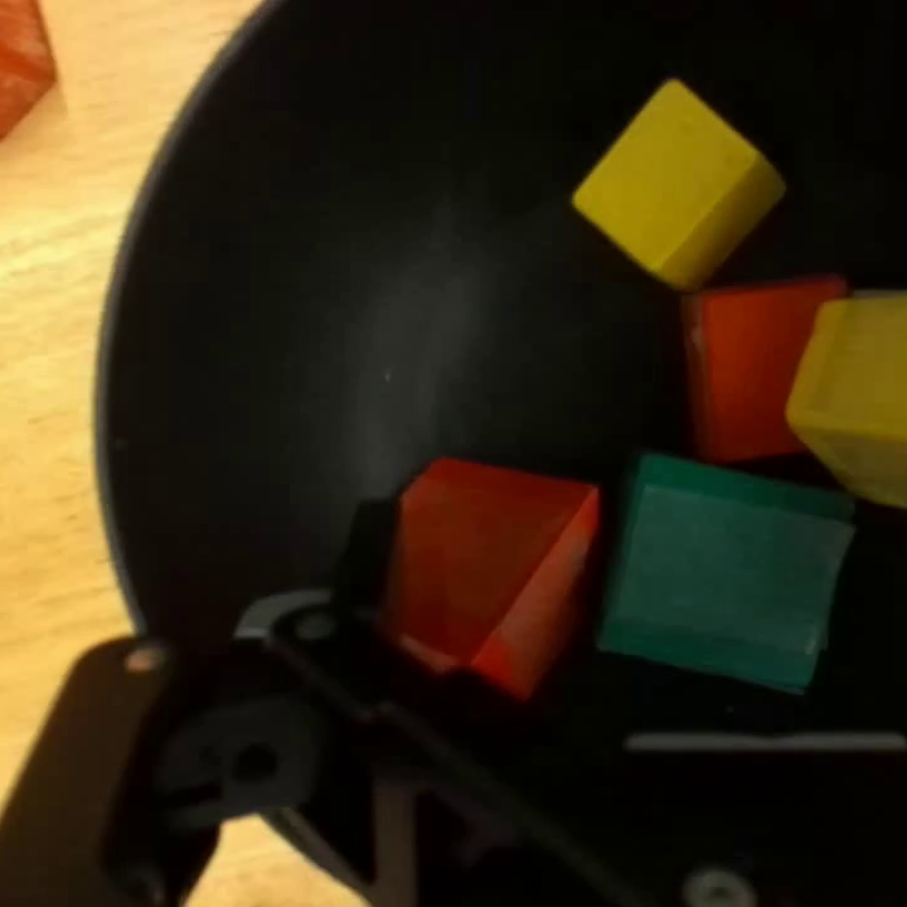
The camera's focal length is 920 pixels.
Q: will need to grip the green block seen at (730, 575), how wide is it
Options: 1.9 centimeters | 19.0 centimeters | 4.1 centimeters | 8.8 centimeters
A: 4.1 centimeters
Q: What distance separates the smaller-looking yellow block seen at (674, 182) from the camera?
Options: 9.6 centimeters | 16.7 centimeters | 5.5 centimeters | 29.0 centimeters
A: 16.7 centimeters
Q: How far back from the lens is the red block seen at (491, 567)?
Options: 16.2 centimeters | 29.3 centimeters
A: 16.2 centimeters
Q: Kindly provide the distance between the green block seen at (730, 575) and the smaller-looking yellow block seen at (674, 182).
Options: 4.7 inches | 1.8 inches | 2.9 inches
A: 2.9 inches
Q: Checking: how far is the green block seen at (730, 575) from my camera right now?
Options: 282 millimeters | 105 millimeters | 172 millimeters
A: 172 millimeters
